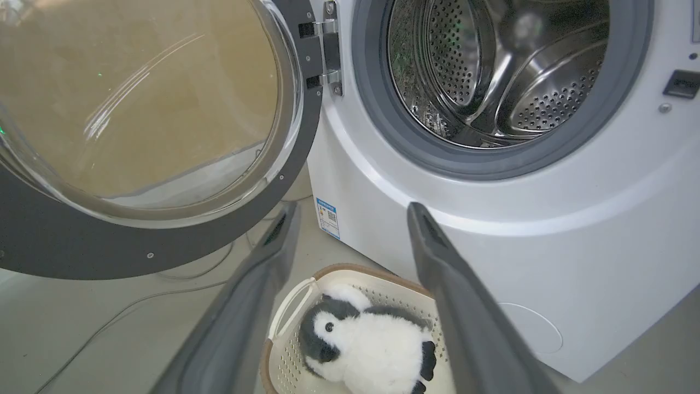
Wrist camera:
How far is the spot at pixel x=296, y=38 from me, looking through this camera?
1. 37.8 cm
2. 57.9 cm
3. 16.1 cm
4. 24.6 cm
1
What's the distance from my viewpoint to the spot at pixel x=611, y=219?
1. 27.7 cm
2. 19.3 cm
1
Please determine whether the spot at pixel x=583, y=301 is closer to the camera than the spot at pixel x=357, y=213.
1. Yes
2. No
1
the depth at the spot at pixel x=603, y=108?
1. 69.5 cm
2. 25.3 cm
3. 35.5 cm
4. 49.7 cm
2
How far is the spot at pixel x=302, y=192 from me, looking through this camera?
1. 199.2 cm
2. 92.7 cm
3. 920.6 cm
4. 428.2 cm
2
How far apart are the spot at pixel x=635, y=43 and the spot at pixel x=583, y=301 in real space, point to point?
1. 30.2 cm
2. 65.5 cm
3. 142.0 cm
1
